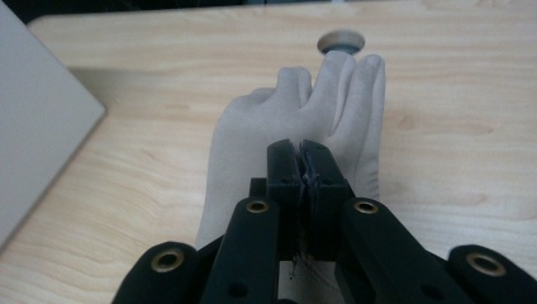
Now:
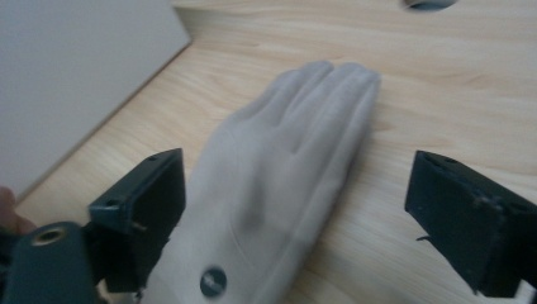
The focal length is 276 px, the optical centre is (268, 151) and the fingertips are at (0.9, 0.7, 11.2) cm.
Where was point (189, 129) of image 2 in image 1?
[136, 224]
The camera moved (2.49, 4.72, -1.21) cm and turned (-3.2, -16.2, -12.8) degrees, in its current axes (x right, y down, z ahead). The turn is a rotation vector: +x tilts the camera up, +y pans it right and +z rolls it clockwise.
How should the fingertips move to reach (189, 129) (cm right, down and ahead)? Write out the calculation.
In image 1: (136, 224)
Lens distortion: small
Without the rotation = (136, 224) rotated by (3.2, 16.2, 12.8) degrees = (213, 182)
Parallax in y = 182 - 129 = 53 px
Pixels from centre = 182 - 151 = 31 px
Depth = (focal length × move down - pixels from centre × move ahead) / parallax = (276 × 4.72 - 31 × (-1.21)) / 53 = (1302.72 - (-37.51)) / 53 = 1340.23 / 53 = 25.3 cm
Right of the camera = (x - centre x) × depth / focal length = (189 - 268) × 25.3 / 276 = -7.2 cm
Down from the camera = (y - centre y) × depth / focal length = (129 - 151) × 25.3 / 276 = -2.0 cm
From the fingertips = (right, down, depth) - fingertips = (-7.2, -2.0, 25.3) - (0.9, 0.7, 11.2) = (-8.1, -2.7, 14.1) cm
Between the fingers? no
